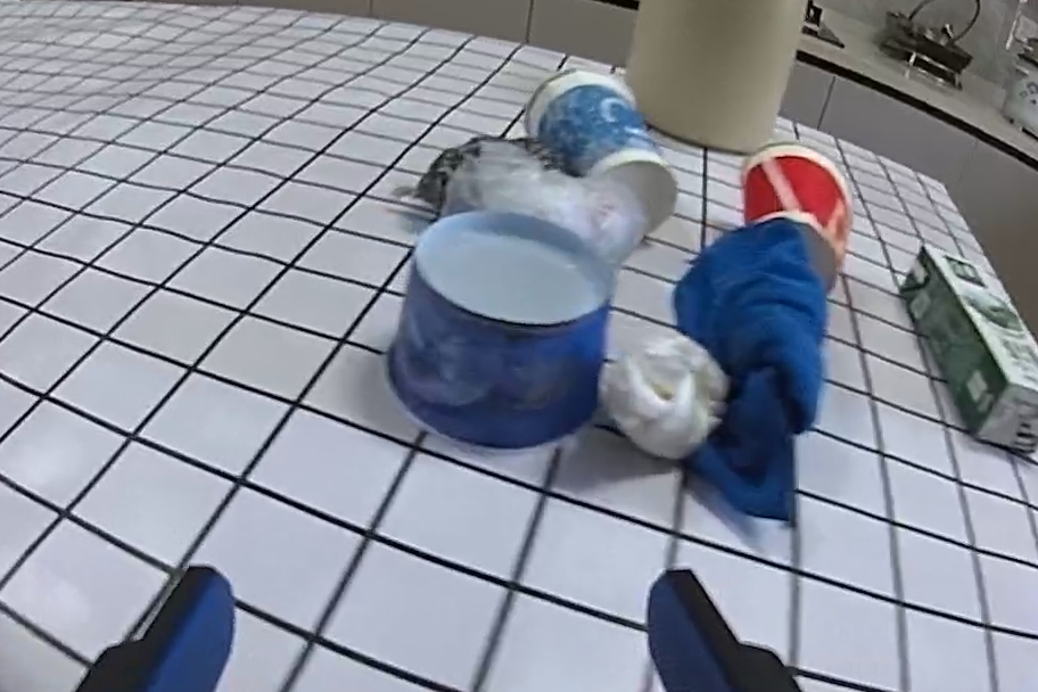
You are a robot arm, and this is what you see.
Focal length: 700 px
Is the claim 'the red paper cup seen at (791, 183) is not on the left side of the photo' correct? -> Yes
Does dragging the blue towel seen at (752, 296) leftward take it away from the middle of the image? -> No
